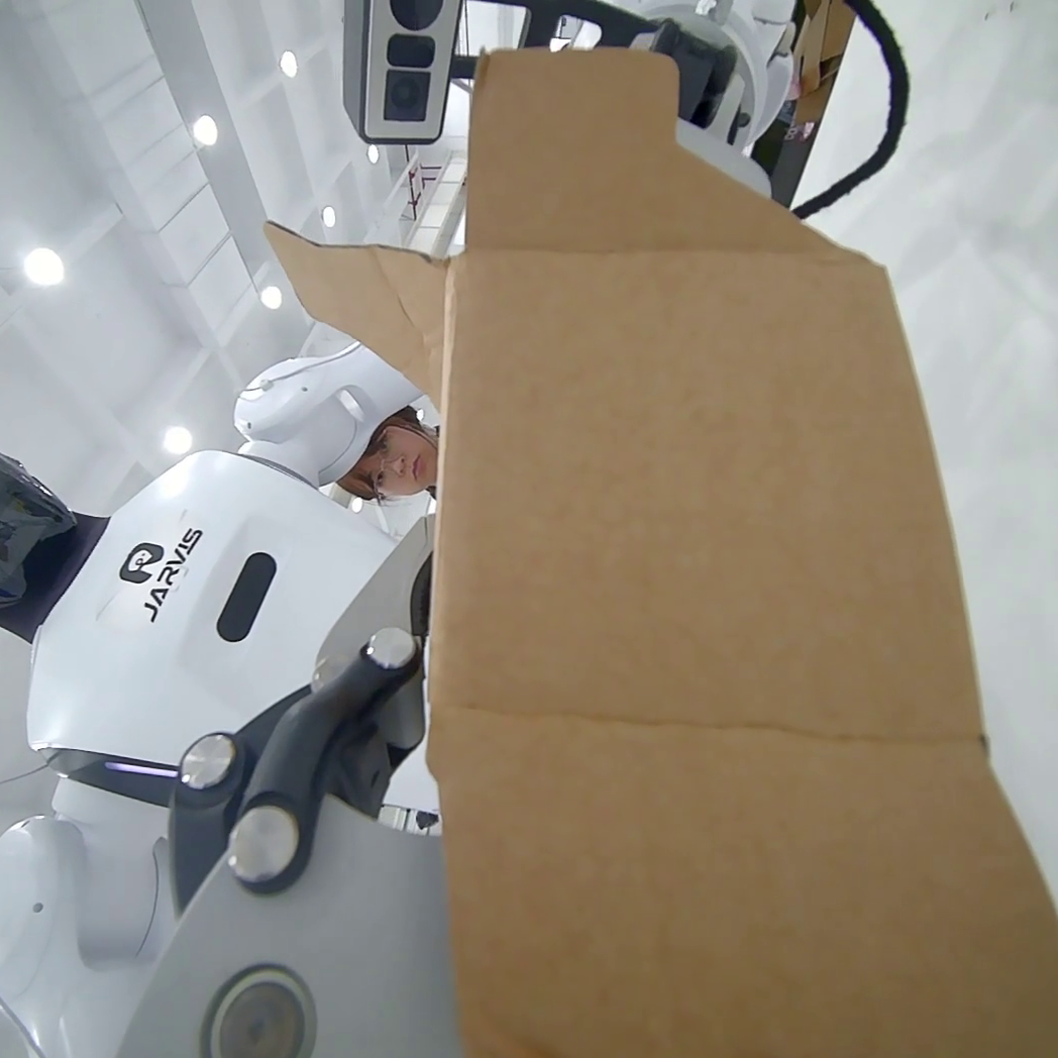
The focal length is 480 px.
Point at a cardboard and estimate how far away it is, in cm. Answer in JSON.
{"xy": [734, 831], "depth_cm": 4.9}
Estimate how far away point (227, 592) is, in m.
0.350
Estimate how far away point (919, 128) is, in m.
0.282
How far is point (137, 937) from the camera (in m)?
0.324
